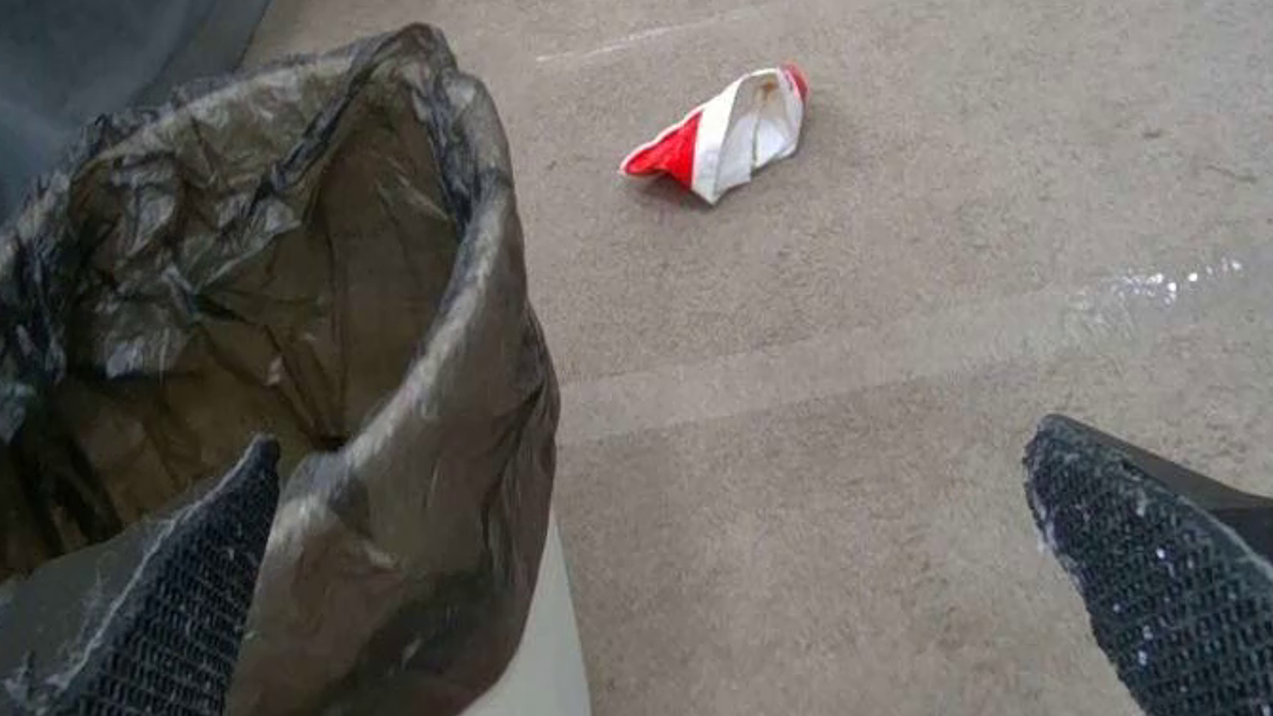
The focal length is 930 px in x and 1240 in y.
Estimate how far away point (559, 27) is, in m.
1.10
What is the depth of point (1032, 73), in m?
0.81
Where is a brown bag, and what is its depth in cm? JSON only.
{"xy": [280, 253], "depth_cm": 48.7}
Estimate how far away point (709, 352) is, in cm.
70.8
